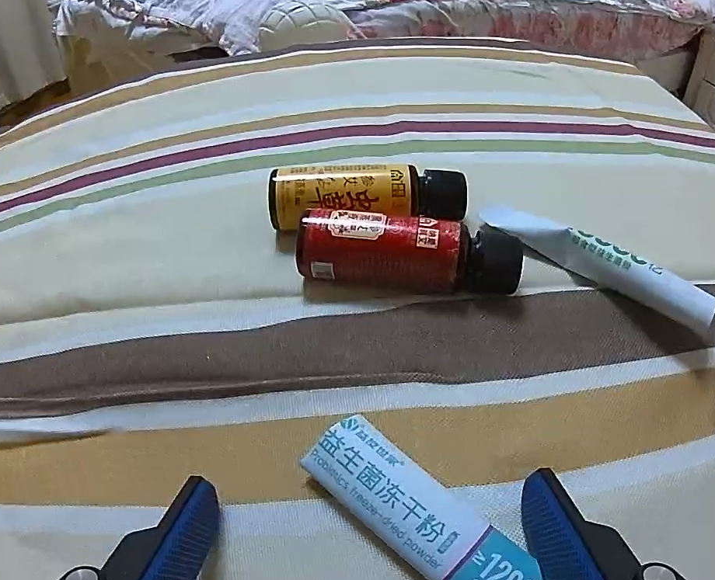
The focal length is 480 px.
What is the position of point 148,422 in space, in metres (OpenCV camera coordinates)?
(-0.062, 0.038, 0.128)

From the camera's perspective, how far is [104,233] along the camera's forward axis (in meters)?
0.190

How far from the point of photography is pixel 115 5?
765mm

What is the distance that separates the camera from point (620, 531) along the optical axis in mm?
100

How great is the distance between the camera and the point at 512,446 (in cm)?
11.9

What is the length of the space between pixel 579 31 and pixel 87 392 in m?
0.984

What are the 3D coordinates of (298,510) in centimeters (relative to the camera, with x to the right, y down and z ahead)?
(-1.5, 5.5, 11.0)

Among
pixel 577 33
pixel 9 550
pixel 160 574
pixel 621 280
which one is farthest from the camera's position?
pixel 577 33

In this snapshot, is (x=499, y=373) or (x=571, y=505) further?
(x=499, y=373)

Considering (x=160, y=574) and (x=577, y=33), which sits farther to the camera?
(x=577, y=33)

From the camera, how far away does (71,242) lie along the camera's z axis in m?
0.188

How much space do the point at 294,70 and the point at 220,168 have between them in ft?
0.403

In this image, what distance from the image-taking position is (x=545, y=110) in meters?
0.250

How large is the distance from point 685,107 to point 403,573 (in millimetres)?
361

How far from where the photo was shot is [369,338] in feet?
0.477

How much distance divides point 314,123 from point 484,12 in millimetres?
523

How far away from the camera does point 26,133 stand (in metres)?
0.288

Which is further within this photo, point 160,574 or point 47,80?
point 47,80

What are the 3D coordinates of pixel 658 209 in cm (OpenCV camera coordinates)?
(13.9, -4.3, 18.9)

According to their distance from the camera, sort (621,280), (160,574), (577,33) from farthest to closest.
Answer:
1. (577,33)
2. (621,280)
3. (160,574)

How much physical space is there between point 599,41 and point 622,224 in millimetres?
926

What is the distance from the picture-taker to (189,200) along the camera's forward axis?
199 mm
